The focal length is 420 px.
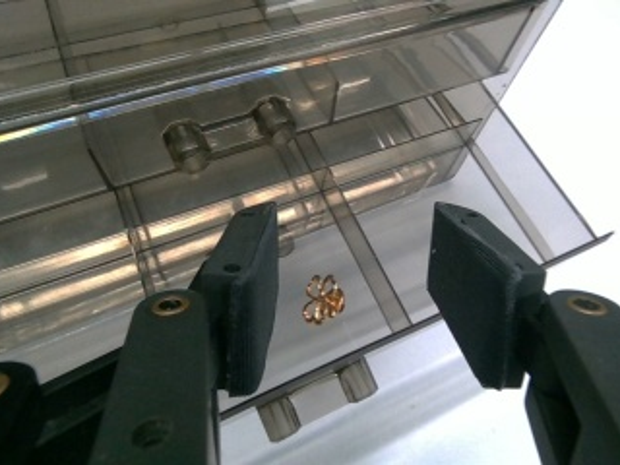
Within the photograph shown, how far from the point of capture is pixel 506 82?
16.5cm

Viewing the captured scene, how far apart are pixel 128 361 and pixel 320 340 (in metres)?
0.124

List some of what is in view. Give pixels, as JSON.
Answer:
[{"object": "small gold clover charm", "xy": [322, 297]}]

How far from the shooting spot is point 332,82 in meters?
0.125

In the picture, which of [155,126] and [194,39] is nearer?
[155,126]

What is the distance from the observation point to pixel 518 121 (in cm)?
24.8

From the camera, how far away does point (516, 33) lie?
0.141 m

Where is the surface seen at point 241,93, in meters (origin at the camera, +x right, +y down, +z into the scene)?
(-0.019, -0.037, 0.115)

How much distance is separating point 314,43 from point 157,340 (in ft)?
0.283

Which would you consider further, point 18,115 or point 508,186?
point 508,186

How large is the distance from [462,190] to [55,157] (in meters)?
0.183

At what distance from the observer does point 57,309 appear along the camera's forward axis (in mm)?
173

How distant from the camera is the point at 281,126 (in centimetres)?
11.9

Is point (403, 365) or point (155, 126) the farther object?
point (403, 365)

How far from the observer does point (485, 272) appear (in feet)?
0.271

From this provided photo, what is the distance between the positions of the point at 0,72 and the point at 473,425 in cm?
21.6

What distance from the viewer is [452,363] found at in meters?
0.178

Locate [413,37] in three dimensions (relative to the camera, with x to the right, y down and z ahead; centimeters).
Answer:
(3.1, -5.8, 12.3)
